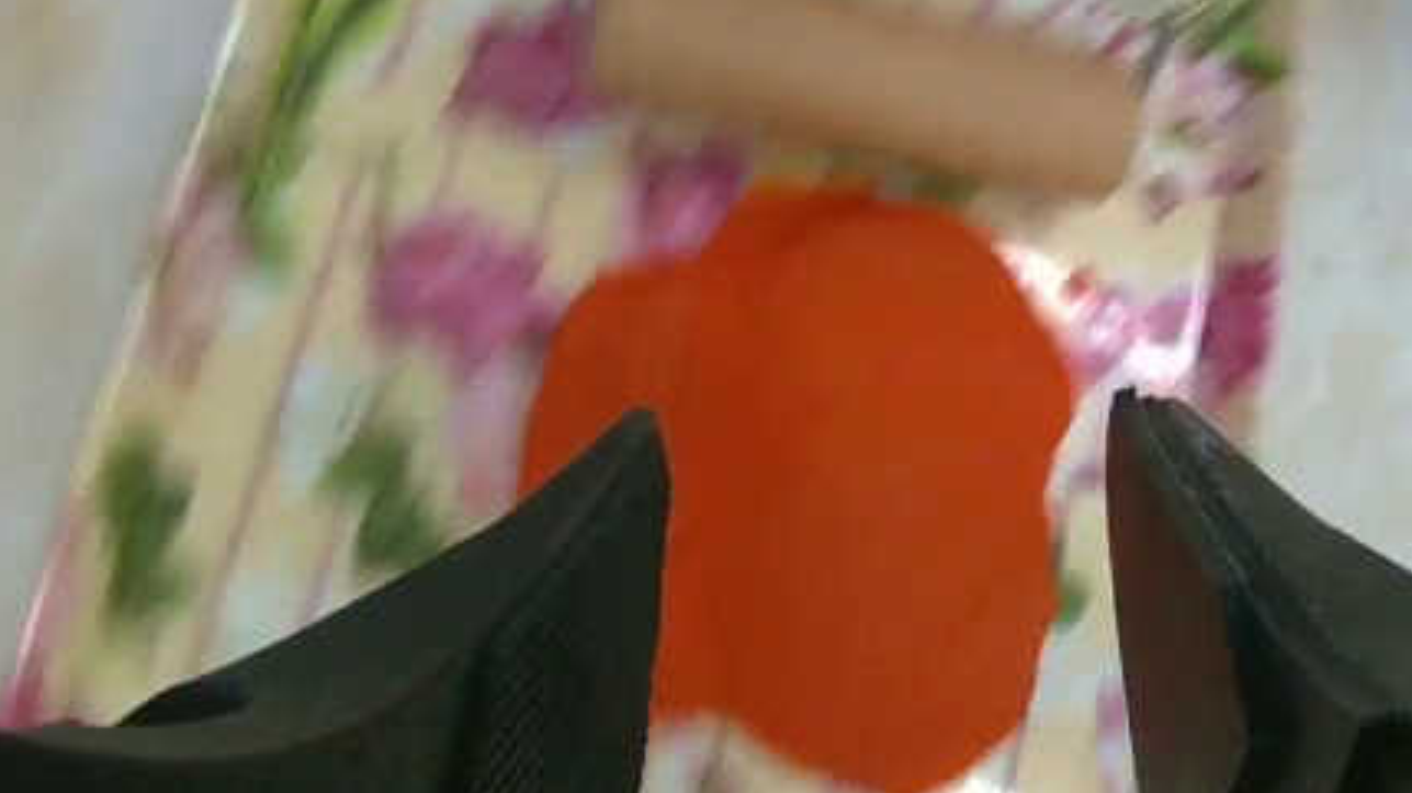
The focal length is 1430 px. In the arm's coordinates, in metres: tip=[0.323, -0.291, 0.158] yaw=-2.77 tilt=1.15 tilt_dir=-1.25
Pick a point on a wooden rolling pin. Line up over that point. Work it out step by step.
Wooden rolling pin: at (801, 64)
Where the gripper would land: (835, 539)
Error right in the picture ≈ -0.010 m
Error up in the picture ≈ 0.083 m
Picture right, in the arm's axes = (cos(yaw), sin(yaw)) = (cos(-2.77), sin(-2.77)) = (-0.932, -0.363)
Picture up, in the arm's axes = (-sin(yaw), cos(yaw)) = (0.363, -0.932)
Move = error right × picture right + error up × picture up = -0.010 × (-0.932, -0.363) + 0.083 × (0.363, -0.932) = (0.039, -0.074) m
Goal = tip + move = (0.323, -0.291) + (0.039, -0.074) = (0.362, -0.365) m
Distance to move = √(0.039² + (-0.074)²) = 0.084 m
Lined up before the move (within 0.02 m)? 0.084 ≥ 0.02, so no
